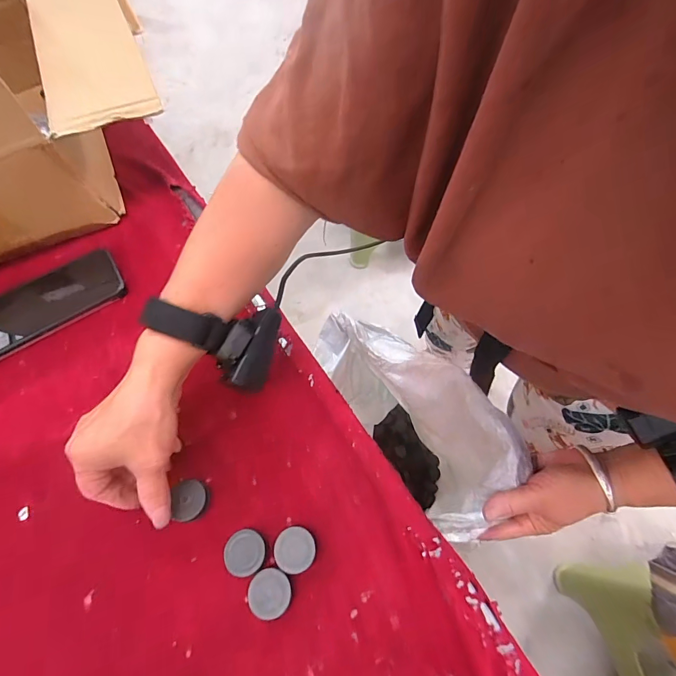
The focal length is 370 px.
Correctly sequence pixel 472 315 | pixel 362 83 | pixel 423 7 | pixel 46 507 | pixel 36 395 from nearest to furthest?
1. pixel 423 7
2. pixel 362 83
3. pixel 472 315
4. pixel 46 507
5. pixel 36 395

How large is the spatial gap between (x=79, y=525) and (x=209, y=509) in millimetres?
115

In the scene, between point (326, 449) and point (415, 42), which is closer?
point (415, 42)

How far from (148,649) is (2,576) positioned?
146mm

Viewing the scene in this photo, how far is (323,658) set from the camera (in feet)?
0.906

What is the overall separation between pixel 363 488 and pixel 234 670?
0.159m

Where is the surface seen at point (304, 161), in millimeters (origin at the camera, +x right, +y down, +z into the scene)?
(-21, -113, 238)

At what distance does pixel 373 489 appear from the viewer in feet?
1.065

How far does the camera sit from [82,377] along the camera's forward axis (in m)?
0.390

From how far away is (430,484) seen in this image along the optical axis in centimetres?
89.8

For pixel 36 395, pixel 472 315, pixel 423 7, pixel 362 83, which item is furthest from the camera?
pixel 36 395

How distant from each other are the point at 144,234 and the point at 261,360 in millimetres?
301

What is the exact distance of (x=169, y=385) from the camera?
270 mm

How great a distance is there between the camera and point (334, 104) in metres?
0.201

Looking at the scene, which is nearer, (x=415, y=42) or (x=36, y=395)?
(x=415, y=42)

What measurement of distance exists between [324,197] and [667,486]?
35.0cm

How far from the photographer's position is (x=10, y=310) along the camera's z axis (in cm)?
50.4

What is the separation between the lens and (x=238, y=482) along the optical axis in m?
0.334

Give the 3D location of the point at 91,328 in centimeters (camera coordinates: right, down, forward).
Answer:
(-27.5, -1.0, 41.6)

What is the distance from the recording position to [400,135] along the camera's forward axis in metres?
0.211

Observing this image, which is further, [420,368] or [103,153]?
[103,153]

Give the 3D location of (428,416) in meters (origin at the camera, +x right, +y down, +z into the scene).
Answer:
(0.116, 0.100, 0.478)

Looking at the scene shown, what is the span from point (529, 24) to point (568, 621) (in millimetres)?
1199
